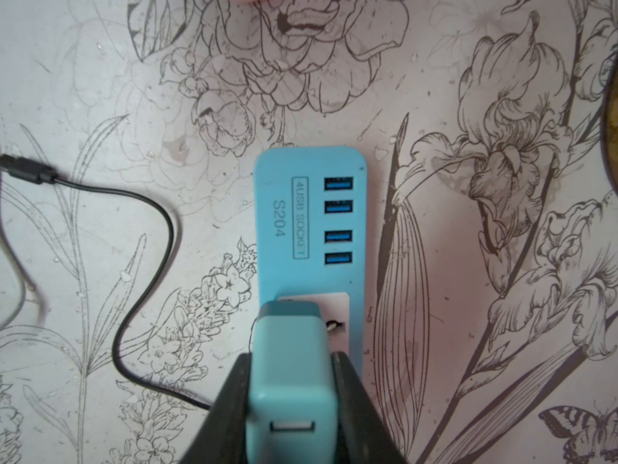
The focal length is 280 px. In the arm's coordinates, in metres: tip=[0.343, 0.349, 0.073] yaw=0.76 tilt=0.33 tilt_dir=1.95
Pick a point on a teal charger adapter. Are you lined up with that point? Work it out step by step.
Teal charger adapter: at (288, 346)
Going straight down, the gripper lands at: (292, 370)
Gap right in the image ≈ -0.002 m
Gap up in the image ≈ 0.012 m
Image right, in the arm's axes = (cos(yaw), sin(yaw)) = (cos(0.76), sin(0.76)) = (0.725, 0.689)
Image up, in the arm's axes = (-sin(yaw), cos(yaw)) = (-0.689, 0.725)
Move = gap right × image right + gap up × image up = -0.002 × (0.725, 0.689) + 0.012 × (-0.689, 0.725) = (-0.010, 0.007) m
Goal = tip + move = (0.343, 0.349) + (-0.010, 0.007) = (0.333, 0.356) m
Distance to move = √((-0.010)² + 0.007²) = 0.012 m
Lined up (within 0.02 m)? 0.012 < 0.02, so yes
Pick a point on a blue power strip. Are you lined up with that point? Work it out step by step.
Blue power strip: at (309, 226)
Going straight down, the gripper lands at: (292, 370)
Gap right in the image ≈ 0.010 m
Gap up in the image ≈ 0.040 m
Image right, in the arm's axes = (cos(yaw), sin(yaw)) = (cos(0.76), sin(0.76)) = (0.725, 0.689)
Image up, in the arm's axes = (-sin(yaw), cos(yaw)) = (-0.689, 0.725)
Move = gap right × image right + gap up × image up = 0.010 × (0.725, 0.689) + 0.040 × (-0.689, 0.725) = (-0.020, 0.036) m
Goal = tip + move = (0.343, 0.349) + (-0.020, 0.036) = (0.323, 0.385) m
Distance to move = √((-0.020)² + 0.036²) = 0.041 m
Lined up (within 0.02 m)? 0.041 ≥ 0.02, so no
